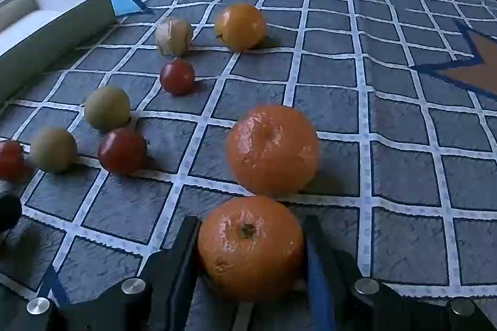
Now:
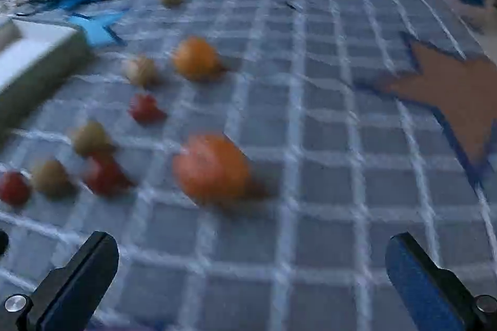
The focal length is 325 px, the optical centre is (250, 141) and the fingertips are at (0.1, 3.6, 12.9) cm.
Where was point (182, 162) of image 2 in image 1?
[233, 135]
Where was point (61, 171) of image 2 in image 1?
[71, 146]
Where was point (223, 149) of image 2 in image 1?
[290, 122]
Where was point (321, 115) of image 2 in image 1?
[388, 95]
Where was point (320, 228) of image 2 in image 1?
[400, 224]
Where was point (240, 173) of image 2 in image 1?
[312, 150]
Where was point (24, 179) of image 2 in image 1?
[23, 153]
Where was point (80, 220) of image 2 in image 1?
[88, 205]
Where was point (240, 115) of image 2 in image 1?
[295, 90]
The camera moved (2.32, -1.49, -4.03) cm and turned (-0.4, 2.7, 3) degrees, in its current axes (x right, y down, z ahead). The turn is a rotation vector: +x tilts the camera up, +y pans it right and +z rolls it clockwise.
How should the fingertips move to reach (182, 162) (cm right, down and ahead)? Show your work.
In image 1: (233, 135)
Lens distortion: small
Corrected for the turn = (233, 135) rotated by (0.4, -2.7, -3) degrees = (217, 134)
Shift in x = 217 - 182 = 35 px
Pixels from centre = 217 - 250 = -33 px
Depth = (focal length * move right - pixels from centre * move ahead) / shift = (325 * 2.32 - (-33) * (-4.03)) / 35 = (754 - 132.99) / 35 = 621.01 / 35 = 17.7 cm
Right of the camera = (x - centre x) * depth / focal length = (182 - 250) * 17.7 / 325 = -3.7 cm
Down from the camera = (y - centre y) * depth / focal length = (162 - 141) * 17.7 / 325 = 1.1 cm
From the fingertips = (right, down, depth) - fingertips = (-3.7, 1.1, 17.7) - (0.1, 3.6, 12.9) = (-3.8, -2.5, 4.8) cm
Between the fingers? no
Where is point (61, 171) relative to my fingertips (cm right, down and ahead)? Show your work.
In image 1: (71, 146)
Lens distortion: too large to triangulate
Estimated depth: about 18.9 cm
Right of the camera: about -12.6 cm
Down from the camera: about 2.0 cm
From the fingertips = (right, down, depth) - fingertips = (-12.6, 2.0, 18.9) - (0.1, 3.6, 12.9) = (-12.7, -1.6, 6.0) cm
Between the fingers? no
